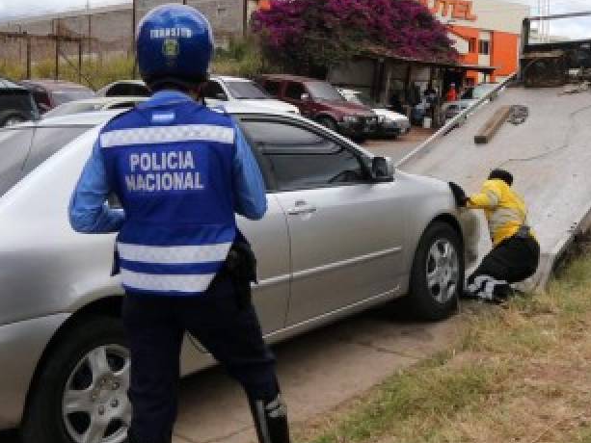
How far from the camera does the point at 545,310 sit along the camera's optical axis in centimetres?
522

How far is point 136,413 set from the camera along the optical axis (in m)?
2.74

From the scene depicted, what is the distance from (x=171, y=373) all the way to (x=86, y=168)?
29.6 inches

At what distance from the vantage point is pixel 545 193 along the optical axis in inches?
284

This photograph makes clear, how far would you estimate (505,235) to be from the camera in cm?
599

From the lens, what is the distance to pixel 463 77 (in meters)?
33.4

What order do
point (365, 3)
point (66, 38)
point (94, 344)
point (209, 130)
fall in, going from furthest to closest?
point (365, 3) → point (66, 38) → point (94, 344) → point (209, 130)

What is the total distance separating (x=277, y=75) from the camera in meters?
23.5

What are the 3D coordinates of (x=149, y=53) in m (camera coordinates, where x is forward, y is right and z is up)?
(2.70, -0.48, 0.56)

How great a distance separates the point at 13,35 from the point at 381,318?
1642cm

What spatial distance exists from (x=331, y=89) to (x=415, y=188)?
1646 cm

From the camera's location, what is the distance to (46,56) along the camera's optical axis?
1069 inches

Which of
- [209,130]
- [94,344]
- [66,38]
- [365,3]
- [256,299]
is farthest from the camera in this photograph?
[365,3]

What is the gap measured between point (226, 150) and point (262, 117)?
6.47 ft

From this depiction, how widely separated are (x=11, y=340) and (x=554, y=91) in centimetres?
736

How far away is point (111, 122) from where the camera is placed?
2702 millimetres

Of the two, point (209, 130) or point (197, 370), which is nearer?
point (209, 130)

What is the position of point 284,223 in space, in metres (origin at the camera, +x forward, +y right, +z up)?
(4.28, -0.06, -0.01)

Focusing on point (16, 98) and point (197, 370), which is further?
point (16, 98)

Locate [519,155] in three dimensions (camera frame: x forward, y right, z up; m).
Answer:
(7.92, 2.12, 0.62)

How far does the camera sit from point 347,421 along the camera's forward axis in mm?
3751

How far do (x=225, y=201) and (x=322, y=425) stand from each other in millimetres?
1636

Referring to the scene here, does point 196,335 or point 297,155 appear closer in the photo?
point 196,335
